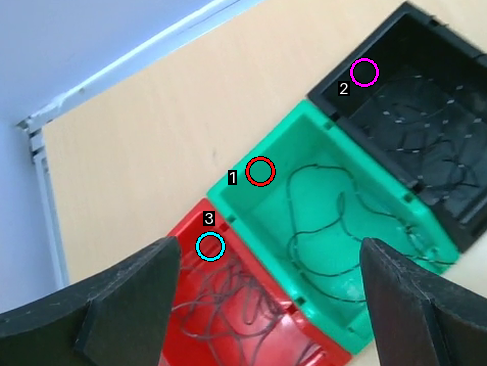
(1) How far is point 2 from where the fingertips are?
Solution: Roughly 26.2cm.
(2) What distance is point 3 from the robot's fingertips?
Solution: Roughly 26.1cm.
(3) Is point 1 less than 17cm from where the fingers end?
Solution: No.
